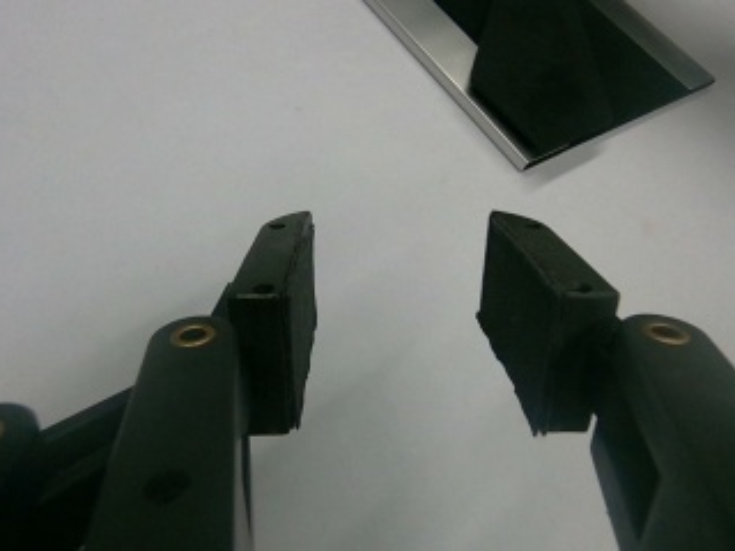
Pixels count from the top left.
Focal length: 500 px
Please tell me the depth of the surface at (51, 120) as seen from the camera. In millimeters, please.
167 millimeters.
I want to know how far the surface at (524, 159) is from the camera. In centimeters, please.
20.6 centimeters.
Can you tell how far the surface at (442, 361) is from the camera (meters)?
0.155 meters.
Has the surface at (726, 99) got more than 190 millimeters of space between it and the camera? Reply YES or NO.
YES.
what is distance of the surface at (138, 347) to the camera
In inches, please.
5.3 inches.
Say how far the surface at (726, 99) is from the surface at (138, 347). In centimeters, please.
32.6 centimeters.
